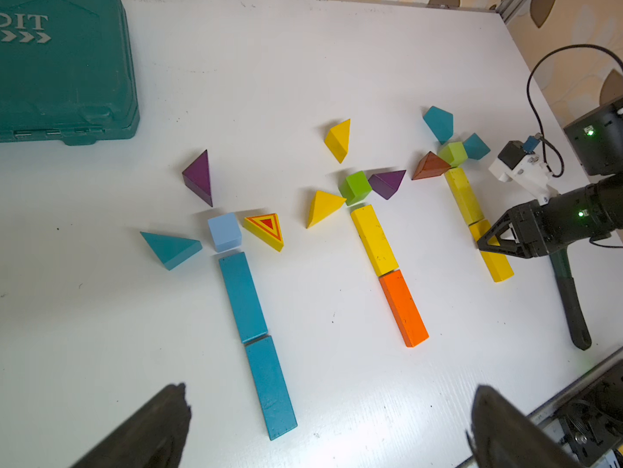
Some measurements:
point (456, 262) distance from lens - 16.7 inches
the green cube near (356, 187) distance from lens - 15.2 inches
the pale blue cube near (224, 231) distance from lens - 12.8 inches
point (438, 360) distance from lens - 14.6 inches
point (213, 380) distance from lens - 12.0 inches
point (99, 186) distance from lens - 13.3 inches
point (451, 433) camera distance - 13.6 inches
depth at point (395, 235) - 16.2 inches
